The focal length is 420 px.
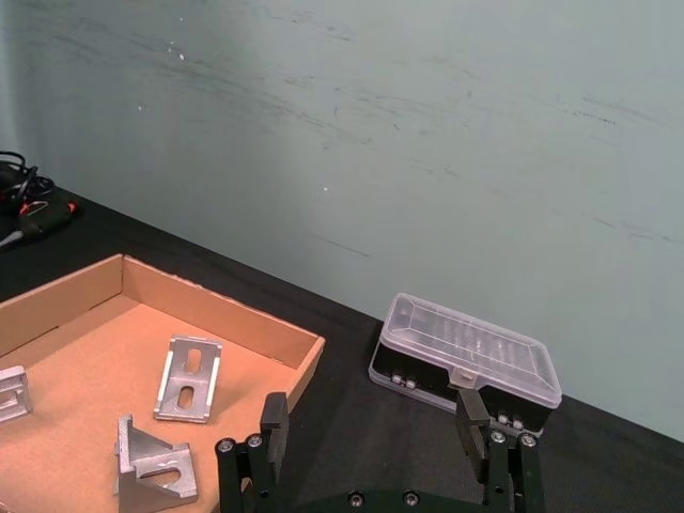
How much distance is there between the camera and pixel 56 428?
0.254 meters

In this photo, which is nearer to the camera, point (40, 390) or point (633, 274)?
point (40, 390)

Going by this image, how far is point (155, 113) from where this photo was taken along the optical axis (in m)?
0.784

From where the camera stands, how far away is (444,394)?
1.176 feet

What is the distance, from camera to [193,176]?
2.627 feet

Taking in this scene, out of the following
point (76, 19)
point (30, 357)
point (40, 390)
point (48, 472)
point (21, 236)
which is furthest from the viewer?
point (76, 19)

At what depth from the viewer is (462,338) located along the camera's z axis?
0.381 meters

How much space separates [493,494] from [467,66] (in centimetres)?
59.7

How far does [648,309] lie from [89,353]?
70.7 cm

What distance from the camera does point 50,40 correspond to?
81.0cm

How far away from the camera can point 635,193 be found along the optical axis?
1.878ft

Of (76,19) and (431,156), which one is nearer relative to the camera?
(431,156)

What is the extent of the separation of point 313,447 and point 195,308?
158mm

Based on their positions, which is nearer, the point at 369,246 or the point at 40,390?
the point at 40,390

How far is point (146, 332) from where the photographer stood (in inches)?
13.73

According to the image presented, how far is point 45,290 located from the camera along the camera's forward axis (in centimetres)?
30.5

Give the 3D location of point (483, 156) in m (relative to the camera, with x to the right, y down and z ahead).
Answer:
(0.211, -0.149, 0.622)

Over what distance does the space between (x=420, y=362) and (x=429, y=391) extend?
2.9cm

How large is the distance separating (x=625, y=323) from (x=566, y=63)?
1.272 feet

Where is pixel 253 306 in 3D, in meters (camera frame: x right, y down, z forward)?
(-0.089, 0.050, 0.427)

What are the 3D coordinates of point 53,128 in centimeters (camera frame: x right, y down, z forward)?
(-60.6, -27.1, 87.9)

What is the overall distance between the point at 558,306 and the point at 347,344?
0.412 m

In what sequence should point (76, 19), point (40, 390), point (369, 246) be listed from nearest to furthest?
point (40, 390) < point (369, 246) < point (76, 19)
